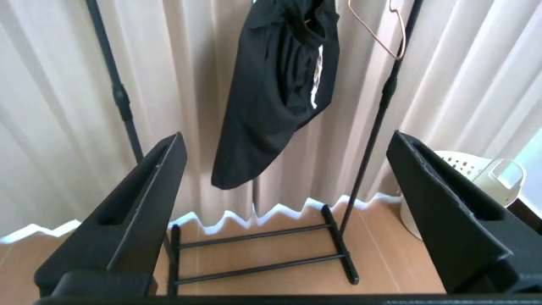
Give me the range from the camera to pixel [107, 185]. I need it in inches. 45.7
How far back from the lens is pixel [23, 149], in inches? 39.2
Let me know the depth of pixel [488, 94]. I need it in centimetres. 115.4
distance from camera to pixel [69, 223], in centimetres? 131.2
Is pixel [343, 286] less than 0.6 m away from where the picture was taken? No
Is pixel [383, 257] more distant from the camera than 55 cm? Yes
